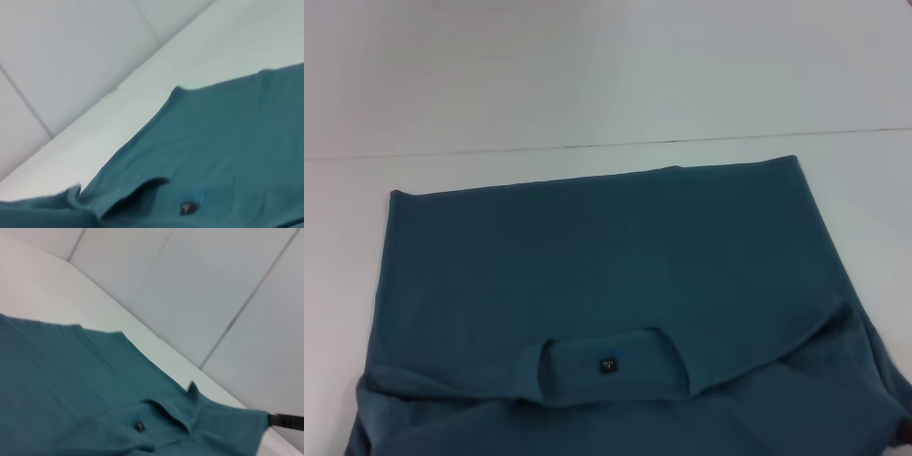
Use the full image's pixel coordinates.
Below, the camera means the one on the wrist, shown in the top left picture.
What's the depth to the shirt at (281, 141)?
455 mm

If I'm looking through this camera, how far away is point (24, 90)?
1005 mm

Please tell me the depth of point (196, 165) as seen from the camera.
515 mm

distance from camera to point (152, 201)?
493 mm

